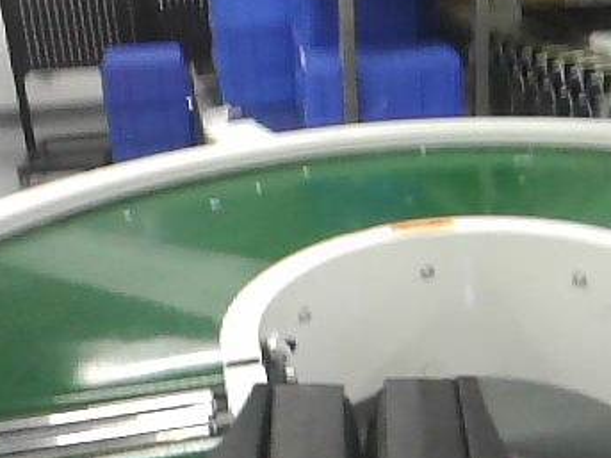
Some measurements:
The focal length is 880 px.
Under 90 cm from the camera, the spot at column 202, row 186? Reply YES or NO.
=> NO.
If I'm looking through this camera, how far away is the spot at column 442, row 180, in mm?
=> 1510
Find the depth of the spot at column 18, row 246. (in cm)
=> 133.6
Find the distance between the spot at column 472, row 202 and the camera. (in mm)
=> 1392
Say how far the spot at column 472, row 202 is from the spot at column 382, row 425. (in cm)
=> 130.8
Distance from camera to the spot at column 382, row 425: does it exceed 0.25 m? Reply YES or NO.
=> NO.
